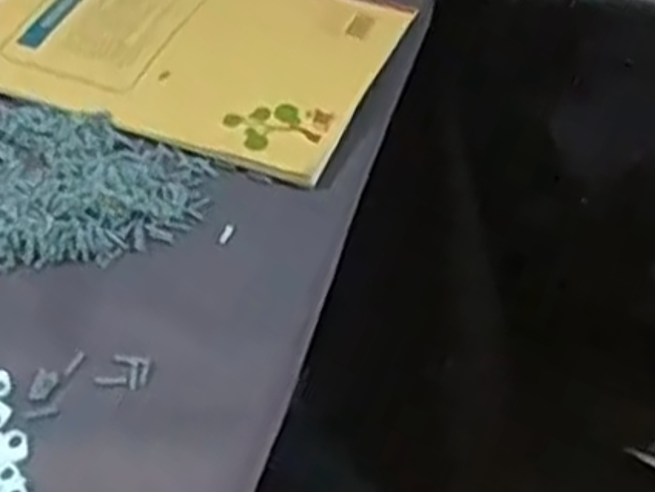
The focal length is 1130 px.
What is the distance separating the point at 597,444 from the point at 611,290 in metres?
0.18

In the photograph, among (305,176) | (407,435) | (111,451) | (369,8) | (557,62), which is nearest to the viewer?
(111,451)

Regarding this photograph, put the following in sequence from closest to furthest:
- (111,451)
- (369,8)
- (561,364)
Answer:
(111,451), (369,8), (561,364)

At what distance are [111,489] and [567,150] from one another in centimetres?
42.1

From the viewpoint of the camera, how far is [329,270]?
1.618ft

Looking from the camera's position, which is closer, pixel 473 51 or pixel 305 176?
pixel 305 176

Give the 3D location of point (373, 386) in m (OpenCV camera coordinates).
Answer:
(0.039, 0.118, 0.963)

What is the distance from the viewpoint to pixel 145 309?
18.43 inches

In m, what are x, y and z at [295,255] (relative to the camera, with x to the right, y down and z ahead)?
(-0.014, 0.004, 0.496)

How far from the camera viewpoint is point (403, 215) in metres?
0.83

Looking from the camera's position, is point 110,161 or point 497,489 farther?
point 497,489

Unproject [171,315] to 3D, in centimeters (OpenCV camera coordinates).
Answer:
(-6.4, 2.8, 46.5)

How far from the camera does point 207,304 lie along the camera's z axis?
0.47 meters

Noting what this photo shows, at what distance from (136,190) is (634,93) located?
1.041ft

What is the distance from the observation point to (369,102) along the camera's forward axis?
571mm

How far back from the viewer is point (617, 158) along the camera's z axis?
2.357ft

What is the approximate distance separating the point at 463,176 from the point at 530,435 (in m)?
0.27

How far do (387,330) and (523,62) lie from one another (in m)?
0.30

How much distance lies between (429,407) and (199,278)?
0.51 meters

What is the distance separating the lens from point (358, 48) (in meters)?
0.58

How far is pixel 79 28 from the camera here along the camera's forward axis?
0.58 metres

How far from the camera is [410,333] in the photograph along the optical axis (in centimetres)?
91.4

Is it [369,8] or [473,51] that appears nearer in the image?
[369,8]
